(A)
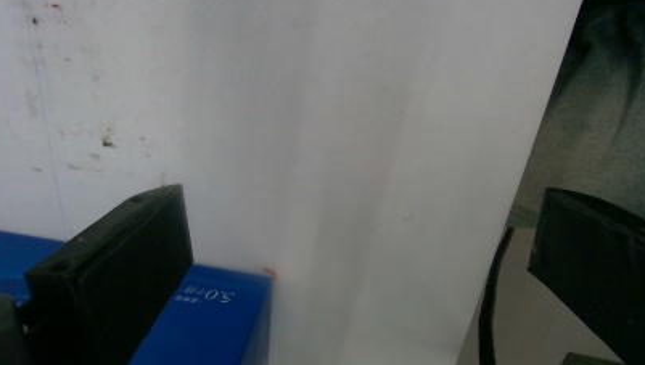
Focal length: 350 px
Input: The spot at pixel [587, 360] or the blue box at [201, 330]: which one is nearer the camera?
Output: That's the blue box at [201, 330].
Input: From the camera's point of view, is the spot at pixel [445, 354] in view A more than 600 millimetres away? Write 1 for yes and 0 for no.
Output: 0
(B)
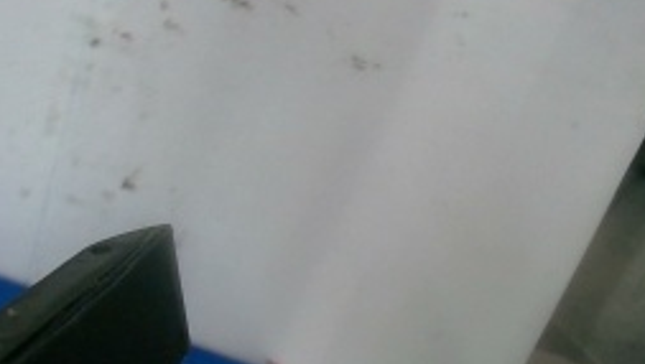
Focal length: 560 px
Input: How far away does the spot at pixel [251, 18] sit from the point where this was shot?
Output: I'd estimate 302 millimetres.
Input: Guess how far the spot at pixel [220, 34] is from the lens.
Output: About 305 millimetres.
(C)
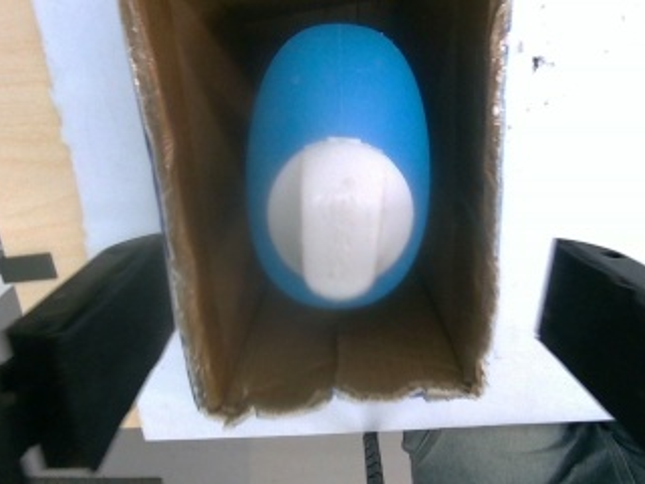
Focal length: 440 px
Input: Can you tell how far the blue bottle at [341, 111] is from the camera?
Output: 103 millimetres or so.
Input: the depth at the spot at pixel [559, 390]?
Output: Maybe 324 millimetres.
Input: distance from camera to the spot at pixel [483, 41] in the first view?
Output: Estimated at 182 millimetres.
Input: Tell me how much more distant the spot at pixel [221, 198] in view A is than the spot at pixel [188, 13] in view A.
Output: The spot at pixel [221, 198] in view A sits 37 millimetres further back.
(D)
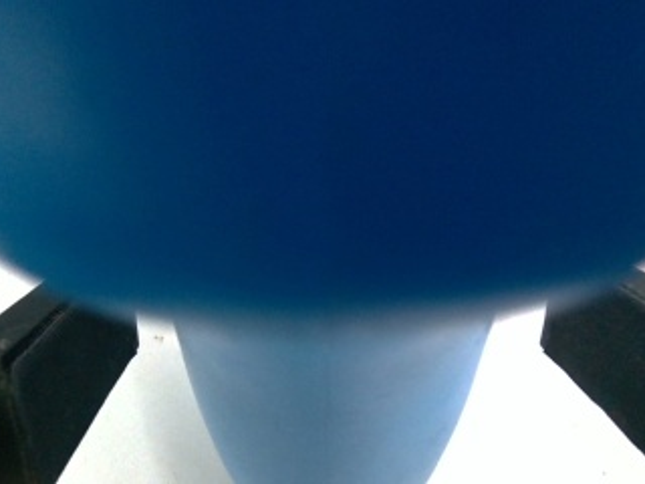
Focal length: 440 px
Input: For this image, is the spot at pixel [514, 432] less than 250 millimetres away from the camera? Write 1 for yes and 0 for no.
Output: 1
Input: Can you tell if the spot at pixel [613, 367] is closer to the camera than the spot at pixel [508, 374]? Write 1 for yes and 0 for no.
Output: 1
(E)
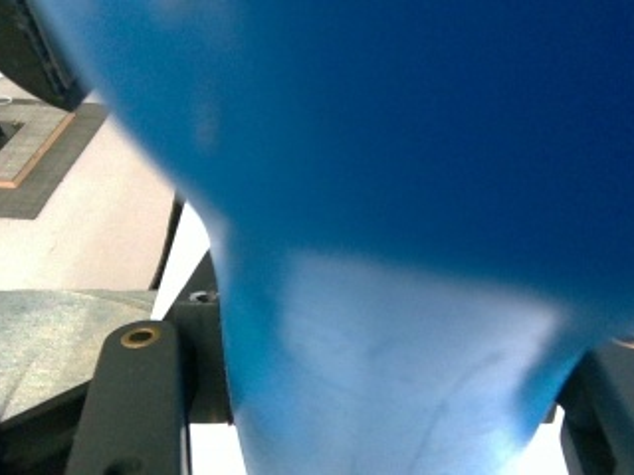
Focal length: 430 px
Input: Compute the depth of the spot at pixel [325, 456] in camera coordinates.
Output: That's 75 millimetres.
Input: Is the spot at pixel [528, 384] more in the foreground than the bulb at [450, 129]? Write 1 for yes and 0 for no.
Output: 0
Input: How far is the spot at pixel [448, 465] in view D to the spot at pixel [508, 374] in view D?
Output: Around 41 millimetres.
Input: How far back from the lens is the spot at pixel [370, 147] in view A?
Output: Estimated at 207 millimetres.
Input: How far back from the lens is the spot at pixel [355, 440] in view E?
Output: It's roughly 71 millimetres from the lens.
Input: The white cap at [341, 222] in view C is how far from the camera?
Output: Estimated at 90 millimetres.
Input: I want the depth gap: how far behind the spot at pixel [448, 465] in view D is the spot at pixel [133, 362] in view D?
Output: By about 27 millimetres.
